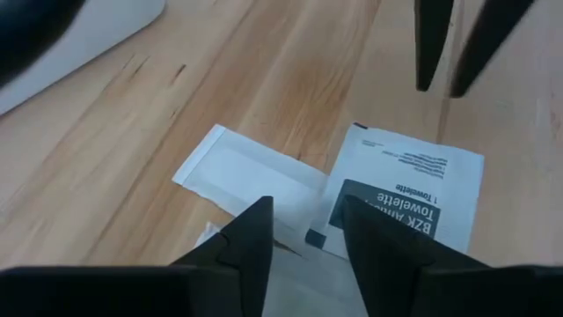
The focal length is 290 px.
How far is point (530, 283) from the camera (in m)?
0.035
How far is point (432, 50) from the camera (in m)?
0.094
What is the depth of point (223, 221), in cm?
11.8
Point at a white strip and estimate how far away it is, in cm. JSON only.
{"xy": [204, 146], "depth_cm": 13.6}
